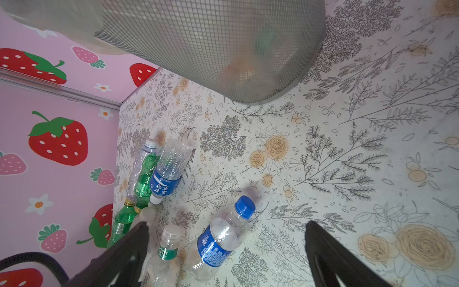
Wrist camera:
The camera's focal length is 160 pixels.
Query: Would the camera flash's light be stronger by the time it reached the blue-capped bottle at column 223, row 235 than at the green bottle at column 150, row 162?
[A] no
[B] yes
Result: B
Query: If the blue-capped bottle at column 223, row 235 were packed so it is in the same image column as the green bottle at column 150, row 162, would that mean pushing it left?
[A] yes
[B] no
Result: A
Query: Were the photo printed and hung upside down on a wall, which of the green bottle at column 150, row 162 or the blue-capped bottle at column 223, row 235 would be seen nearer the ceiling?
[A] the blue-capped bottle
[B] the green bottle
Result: A
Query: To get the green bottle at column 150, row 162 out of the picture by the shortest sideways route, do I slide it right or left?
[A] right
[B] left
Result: B
